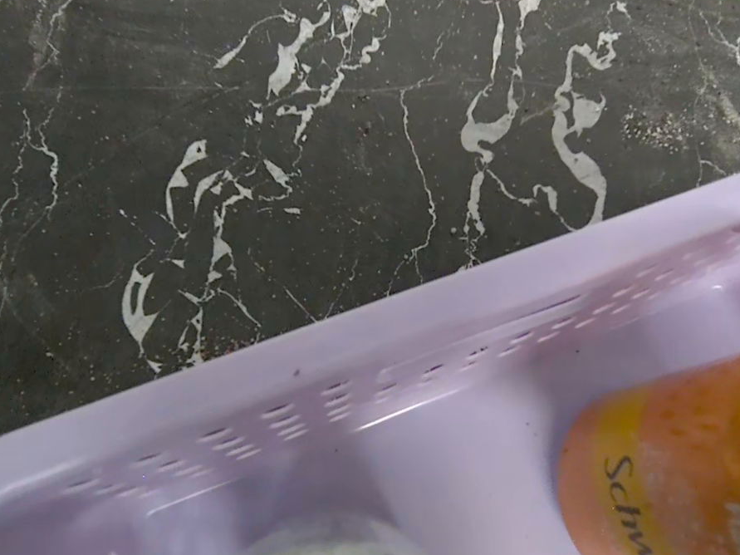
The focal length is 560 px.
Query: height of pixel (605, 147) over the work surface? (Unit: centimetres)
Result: about 0.0 centimeters
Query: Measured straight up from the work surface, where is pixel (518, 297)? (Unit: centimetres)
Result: about 8.1 centimeters
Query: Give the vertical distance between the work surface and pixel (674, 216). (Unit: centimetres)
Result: about 8.3 centimeters
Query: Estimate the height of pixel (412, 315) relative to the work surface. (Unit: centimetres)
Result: about 8.2 centimeters
